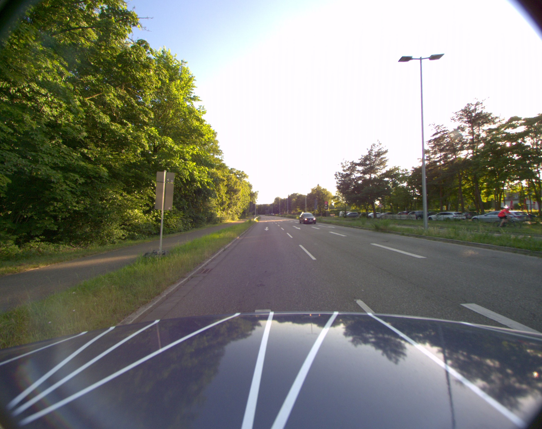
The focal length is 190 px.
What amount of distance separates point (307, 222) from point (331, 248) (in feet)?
58.8

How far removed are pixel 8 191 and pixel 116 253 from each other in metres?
3.94

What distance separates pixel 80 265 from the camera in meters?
6.12

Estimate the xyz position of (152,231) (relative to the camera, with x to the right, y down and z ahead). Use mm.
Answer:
(-7487, 951, 11925)

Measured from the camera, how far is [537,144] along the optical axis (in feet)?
84.8

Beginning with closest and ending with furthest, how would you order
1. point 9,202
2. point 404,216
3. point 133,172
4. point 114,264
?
point 114,264, point 9,202, point 133,172, point 404,216

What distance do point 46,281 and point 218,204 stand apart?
23835 mm

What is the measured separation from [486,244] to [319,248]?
248 inches

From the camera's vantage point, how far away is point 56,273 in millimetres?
5297

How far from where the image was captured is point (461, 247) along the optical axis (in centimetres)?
787

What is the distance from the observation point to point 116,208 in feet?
32.4

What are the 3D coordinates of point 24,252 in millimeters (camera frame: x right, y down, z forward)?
(-8465, 1239, 6499)

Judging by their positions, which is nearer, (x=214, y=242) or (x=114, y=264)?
(x=114, y=264)

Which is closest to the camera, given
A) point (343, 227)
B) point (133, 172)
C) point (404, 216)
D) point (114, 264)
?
point (114, 264)

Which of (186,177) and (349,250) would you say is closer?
(349,250)

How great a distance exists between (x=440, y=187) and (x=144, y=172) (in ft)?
183

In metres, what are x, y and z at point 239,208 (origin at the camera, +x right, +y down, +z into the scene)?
(-7.83, -2.04, 45.76)

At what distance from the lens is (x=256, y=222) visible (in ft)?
120

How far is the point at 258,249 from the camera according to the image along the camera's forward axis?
361 inches

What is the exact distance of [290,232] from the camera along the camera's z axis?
16.1 metres

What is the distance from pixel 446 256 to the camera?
6.68 metres

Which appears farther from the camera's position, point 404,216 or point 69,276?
point 404,216

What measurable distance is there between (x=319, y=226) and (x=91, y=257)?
1883cm
